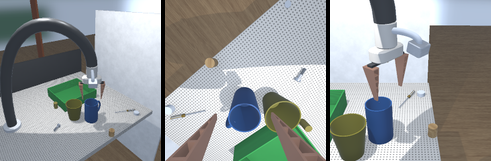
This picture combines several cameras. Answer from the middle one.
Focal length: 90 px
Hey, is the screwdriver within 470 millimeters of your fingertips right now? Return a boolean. true
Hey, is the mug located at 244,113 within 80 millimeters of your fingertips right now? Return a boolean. false
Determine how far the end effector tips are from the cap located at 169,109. 305 millimeters
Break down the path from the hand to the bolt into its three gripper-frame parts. right by 181 millimeters / up by 39 millimeters / forward by 148 millimeters
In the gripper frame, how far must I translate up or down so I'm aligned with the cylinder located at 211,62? up by 79 millimeters
